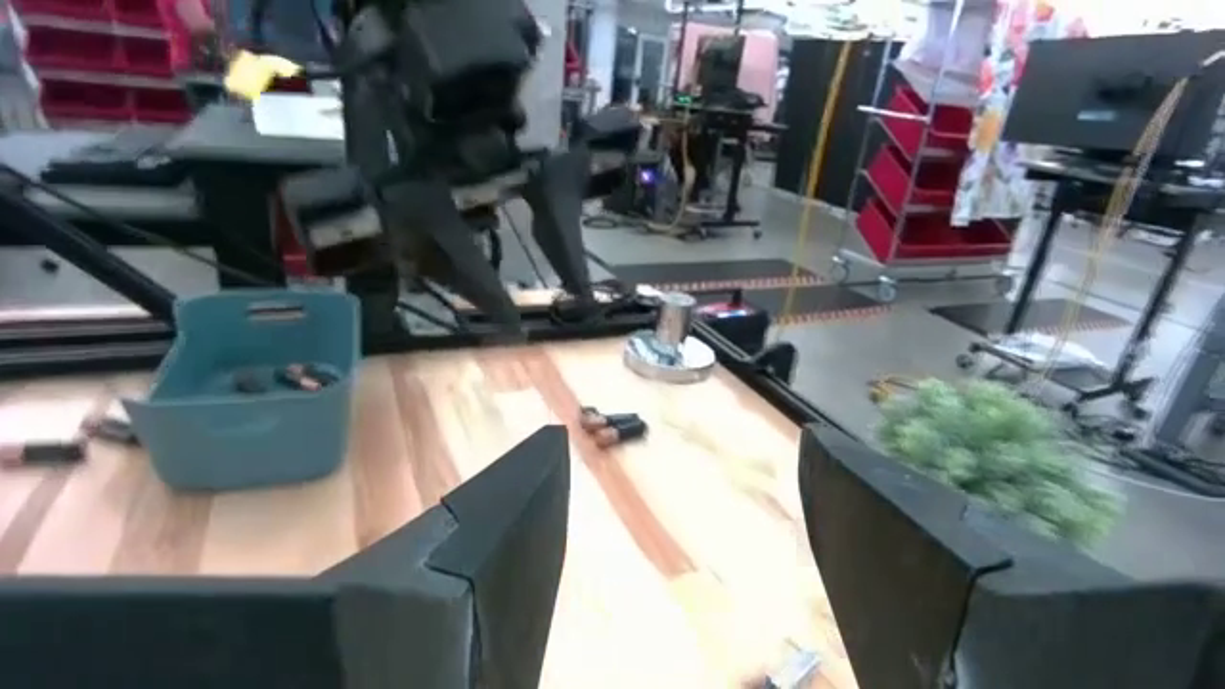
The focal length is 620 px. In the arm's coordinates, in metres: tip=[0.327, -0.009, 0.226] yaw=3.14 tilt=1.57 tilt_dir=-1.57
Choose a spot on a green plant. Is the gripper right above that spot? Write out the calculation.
Green plant: pixel (967, 431)
Spot straight below the gripper: below the image
Gap right in the image ≈ 0.201 m
Gap up in the image ≈ 0.225 m
Image right, in the arm's axes = (cos(yaw), sin(yaw)) = (cos(3.14), sin(3.14)) = (-1.000, 0.002)
Image up, in the arm's axes = (-sin(yaw), cos(yaw)) = (-0.002, -1.000)
Move = gap right × image right + gap up × image up = 0.201 × (-1.000, 0.002) + 0.225 × (-0.002, -1.000) = (-0.201, -0.225) m
New position = tip + move = (0.327, -0.009) + (-0.201, -0.225) = (0.126, -0.234) m
Distance to move = √((-0.201)² + (-0.225)²) = 0.302 m
Lined up (within 0.02 m)? 0.302 ≥ 0.02, so no
